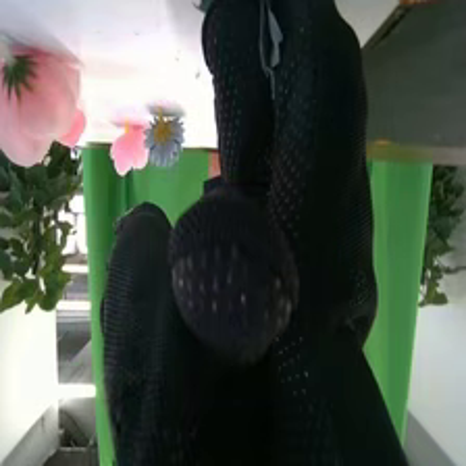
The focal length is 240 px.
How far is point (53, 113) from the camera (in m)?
0.126
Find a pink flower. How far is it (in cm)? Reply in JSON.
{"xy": [127, 152], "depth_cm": 25.0}
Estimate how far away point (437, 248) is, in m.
2.149
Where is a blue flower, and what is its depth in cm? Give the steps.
Position in the image: (165, 136)
Opposite edges: (147, 136), (181, 145)
Apparent span = √((181 - 147)² + (145 - 136)²) = 35 px
True span ≈ 3.0 cm
Depth = focal length · true span / apparent span = 240 · 3.0 / 35 = 20.6 cm
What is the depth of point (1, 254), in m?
2.343
